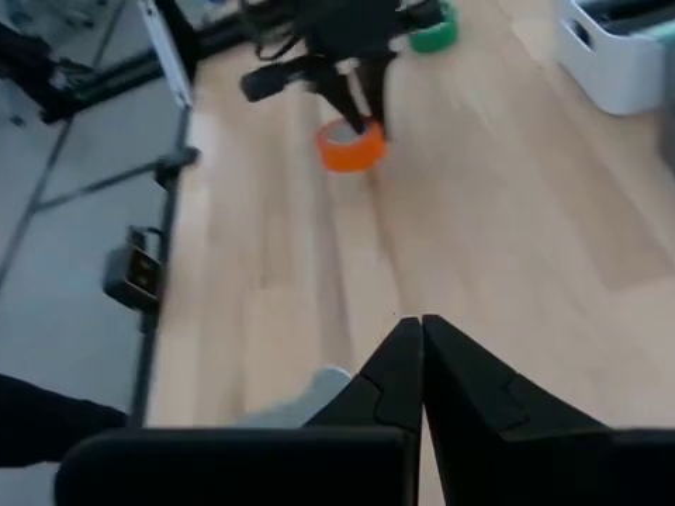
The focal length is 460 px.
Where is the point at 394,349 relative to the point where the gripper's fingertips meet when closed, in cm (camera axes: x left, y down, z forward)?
(0.9, -0.1, -2.3)

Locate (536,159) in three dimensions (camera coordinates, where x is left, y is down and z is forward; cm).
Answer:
(-17.4, -8.2, 38.5)

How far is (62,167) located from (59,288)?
95.9 cm

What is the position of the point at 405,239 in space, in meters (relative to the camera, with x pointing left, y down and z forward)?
(-0.059, -0.011, 0.390)

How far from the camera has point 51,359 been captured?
1.78 metres

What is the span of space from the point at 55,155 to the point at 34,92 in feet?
7.71

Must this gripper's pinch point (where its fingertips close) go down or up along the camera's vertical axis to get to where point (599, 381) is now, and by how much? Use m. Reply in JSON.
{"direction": "down", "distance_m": 0.062}

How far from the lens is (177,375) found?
15.86 inches

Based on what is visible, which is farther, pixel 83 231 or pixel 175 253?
pixel 83 231

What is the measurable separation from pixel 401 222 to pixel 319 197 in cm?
9.8

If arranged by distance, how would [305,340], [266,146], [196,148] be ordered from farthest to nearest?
[196,148]
[266,146]
[305,340]

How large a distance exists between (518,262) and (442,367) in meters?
0.28

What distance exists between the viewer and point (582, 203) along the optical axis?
345 millimetres

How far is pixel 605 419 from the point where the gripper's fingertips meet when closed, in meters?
0.22

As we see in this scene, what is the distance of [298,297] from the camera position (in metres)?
0.40

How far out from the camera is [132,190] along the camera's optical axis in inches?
87.29

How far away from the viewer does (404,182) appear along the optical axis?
428mm

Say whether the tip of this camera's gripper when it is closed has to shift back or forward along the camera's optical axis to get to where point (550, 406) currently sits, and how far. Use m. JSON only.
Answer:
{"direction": "back", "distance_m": 0.047}

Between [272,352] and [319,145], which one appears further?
[319,145]

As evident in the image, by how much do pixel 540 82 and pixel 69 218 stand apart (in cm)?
238.8

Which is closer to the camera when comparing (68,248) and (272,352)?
(272,352)

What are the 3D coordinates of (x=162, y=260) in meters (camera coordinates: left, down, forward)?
(0.183, 0.008, 0.494)

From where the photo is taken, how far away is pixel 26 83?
0.74 m

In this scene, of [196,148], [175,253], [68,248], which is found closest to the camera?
[175,253]

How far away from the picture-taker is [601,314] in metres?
0.29

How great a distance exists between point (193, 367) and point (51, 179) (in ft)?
8.83

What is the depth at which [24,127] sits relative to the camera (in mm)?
3156
